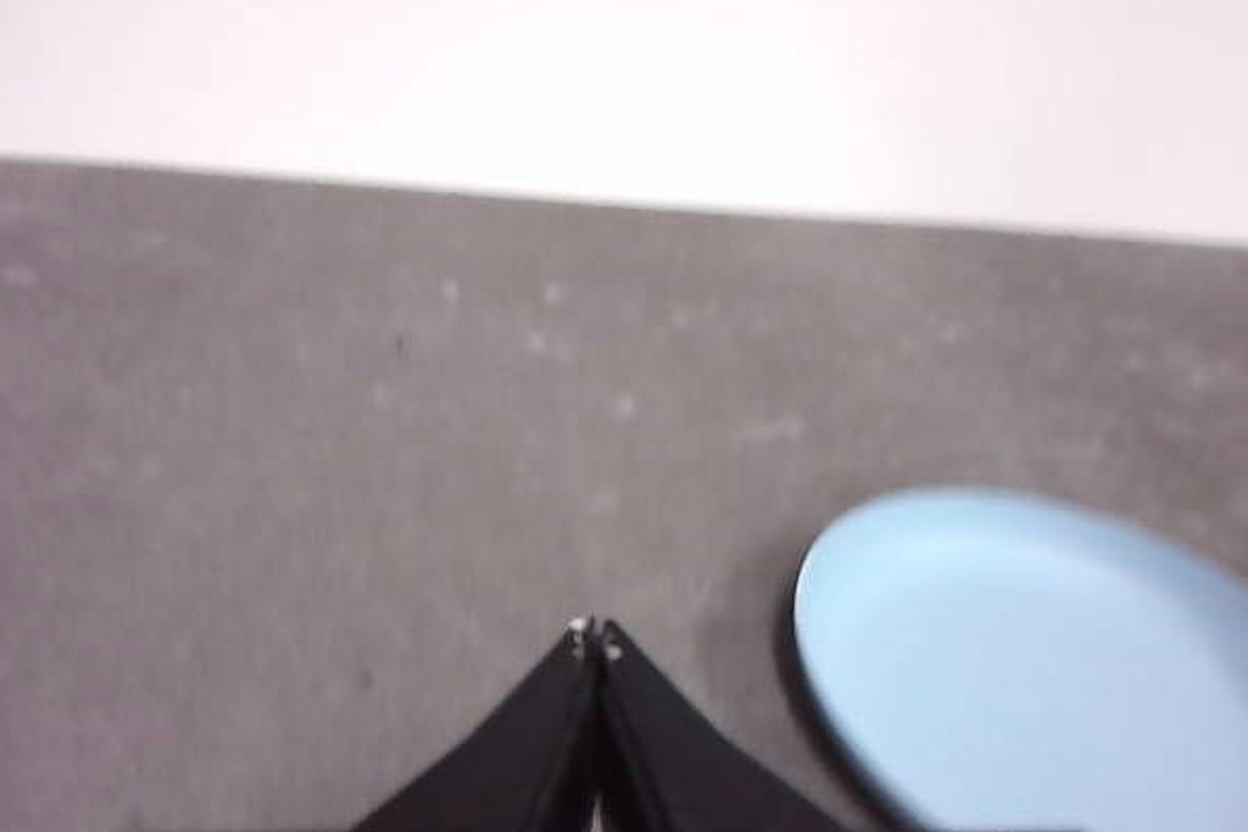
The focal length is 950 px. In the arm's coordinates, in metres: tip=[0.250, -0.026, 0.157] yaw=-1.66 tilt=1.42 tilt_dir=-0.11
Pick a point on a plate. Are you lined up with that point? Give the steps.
Plate: pixel (1040, 678)
Spot straight below the gripper: below the picture
Offset right in the picture: about 0.177 m
Offset up in the picture: about 0.158 m
Picture right, in the arm's axes = (cos(yaw), sin(yaw)) = (cos(-1.66), sin(-1.66)) = (-0.089, -0.996)
Picture up, in the arm's axes = (-sin(yaw), cos(yaw)) = (0.996, -0.089)
Move = offset right * picture right + offset up * picture up = 0.177 * (-0.089, -0.996) + 0.158 * (0.996, -0.089) = (0.142, -0.190) m
Target = tip + move = (0.250, -0.026) + (0.142, -0.190) = (0.392, -0.216) m
Length of the move = sqrt(0.142^2 + (-0.190)^2) = 0.237 m
Lined up (within 0.02 m)? 0.237 >= 0.02, so no
